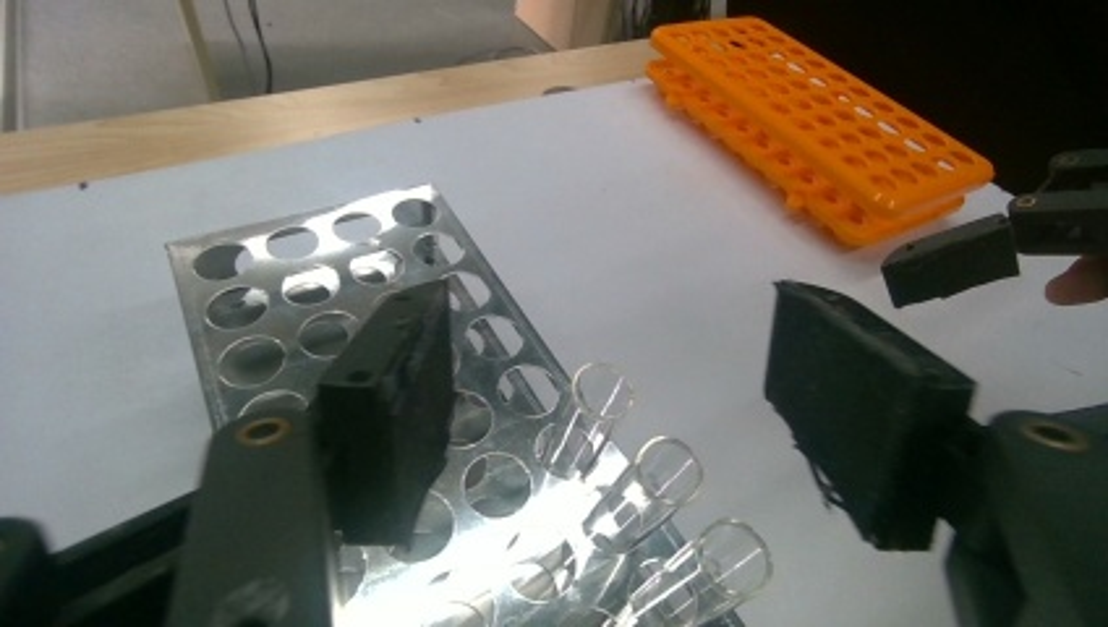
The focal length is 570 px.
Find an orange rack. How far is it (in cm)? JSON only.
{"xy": [871, 171], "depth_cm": 35.1}
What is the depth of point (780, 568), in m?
0.23
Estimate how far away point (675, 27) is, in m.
0.46
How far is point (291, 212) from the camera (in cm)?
32.4
